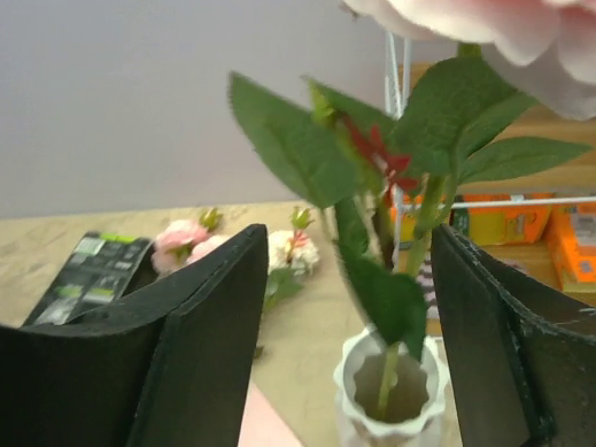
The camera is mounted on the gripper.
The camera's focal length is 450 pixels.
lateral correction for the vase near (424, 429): right: 4.5 cm
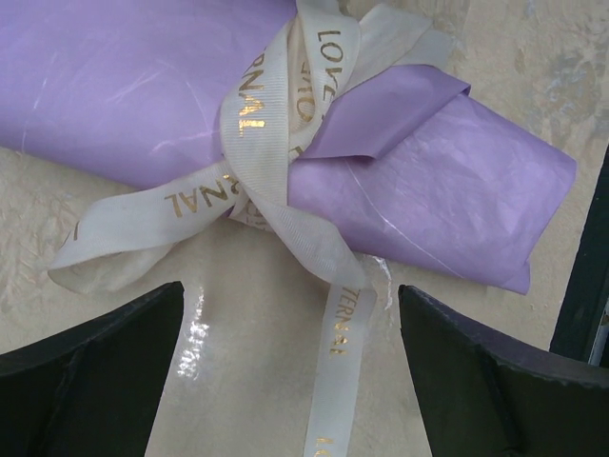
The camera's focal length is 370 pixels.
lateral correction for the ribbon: right: 1.4 cm
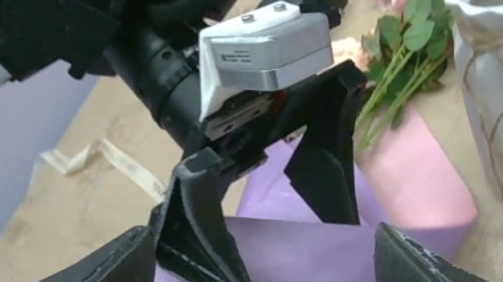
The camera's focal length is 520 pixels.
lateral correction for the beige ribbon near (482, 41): right: 13.8 cm
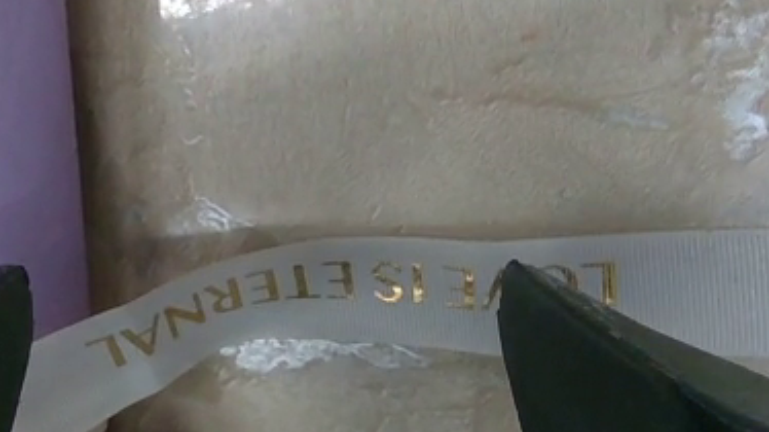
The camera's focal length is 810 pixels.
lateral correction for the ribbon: right: 9.1 cm
